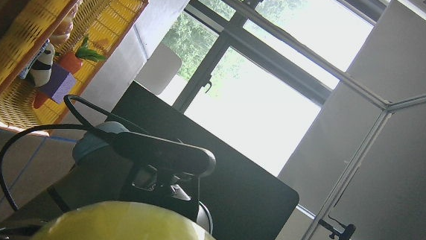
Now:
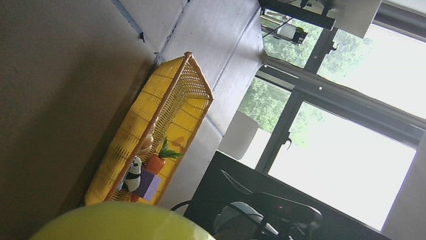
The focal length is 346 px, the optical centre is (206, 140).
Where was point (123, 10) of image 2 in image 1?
out of view
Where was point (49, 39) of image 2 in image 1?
out of view
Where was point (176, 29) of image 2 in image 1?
out of view
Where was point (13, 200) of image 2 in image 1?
out of view
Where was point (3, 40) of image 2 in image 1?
out of view
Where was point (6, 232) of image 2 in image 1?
out of view
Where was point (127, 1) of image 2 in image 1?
out of view
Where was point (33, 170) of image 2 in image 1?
out of view
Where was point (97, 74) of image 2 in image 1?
out of view
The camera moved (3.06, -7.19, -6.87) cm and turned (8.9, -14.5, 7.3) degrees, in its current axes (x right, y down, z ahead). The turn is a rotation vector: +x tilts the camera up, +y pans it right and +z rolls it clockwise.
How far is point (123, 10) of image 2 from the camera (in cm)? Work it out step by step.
Same point in image 1: out of view, so can't triangulate
Depth ≈ 62.4 cm
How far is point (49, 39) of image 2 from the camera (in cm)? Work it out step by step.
Same point in image 1: out of view, so can't triangulate
Depth ≈ 49.9 cm
